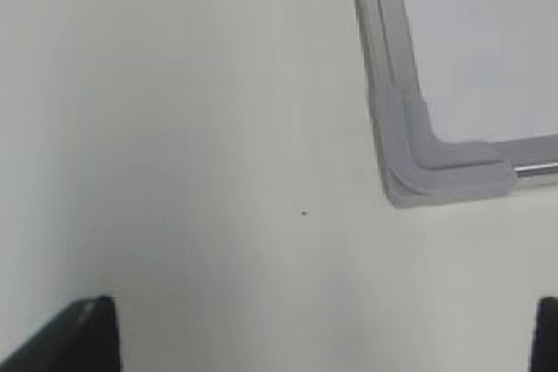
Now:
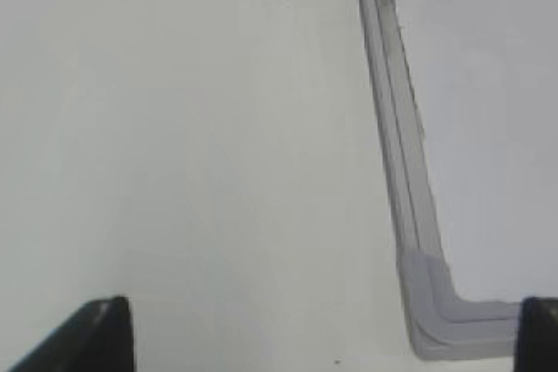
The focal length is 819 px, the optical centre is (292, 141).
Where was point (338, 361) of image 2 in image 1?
[305, 213]
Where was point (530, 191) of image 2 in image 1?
[519, 7]
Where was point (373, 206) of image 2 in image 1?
[339, 31]
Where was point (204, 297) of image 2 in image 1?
[153, 147]
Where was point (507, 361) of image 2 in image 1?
[488, 205]
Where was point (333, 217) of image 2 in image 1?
[294, 47]
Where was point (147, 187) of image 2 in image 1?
[76, 17]
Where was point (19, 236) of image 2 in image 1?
out of view
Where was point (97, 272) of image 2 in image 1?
[28, 122]
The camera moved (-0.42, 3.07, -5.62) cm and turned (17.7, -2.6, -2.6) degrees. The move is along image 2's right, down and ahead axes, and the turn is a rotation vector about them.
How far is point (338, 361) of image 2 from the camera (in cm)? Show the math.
In image 1: (305, 213)
Lens distortion: small
Without the rotation = (305, 213) rotated by (-17.7, 2.6, 2.6) degrees = (335, 486)
Disparity in y = 486 - 361 = 125 px
Pixels from centre = 486 - 141 = 345 px
Depth = (focal length × move down - pixels from centre × move ahead) / disparity = (819 × 3.07 - 345 × (-5.62)) / 125 = (2514.33 - (-1938.9)) / 125 = 4453.23 / 125 = 35.6 cm
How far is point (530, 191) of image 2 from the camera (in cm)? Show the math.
In image 1: (519, 7)
Lens distortion: small
Without the rotation = (519, 7) rotated by (-17.7, 2.6, 2.6) degrees = (560, 273)
Disparity in y = 273 - 191 = 82 px
Pixels from centre = 273 - 141 = 132 px
Depth = (focal length × move down - pixels from centre × move ahead) / disparity = (819 × 3.07 - 132 × (-5.62)) / 82 = (2514.33 - (-741.84)) / 82 = 3256.17 / 82 = 39.7 cm
